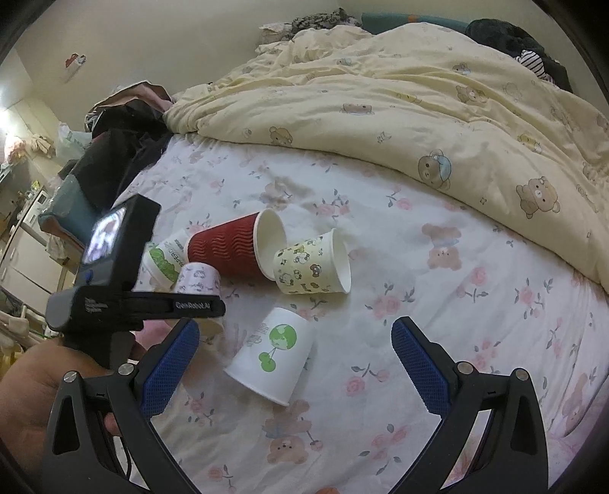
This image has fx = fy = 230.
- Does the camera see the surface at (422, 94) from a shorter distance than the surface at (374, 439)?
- no
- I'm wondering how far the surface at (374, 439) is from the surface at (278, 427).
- 99 mm
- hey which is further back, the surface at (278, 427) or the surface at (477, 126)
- the surface at (477, 126)
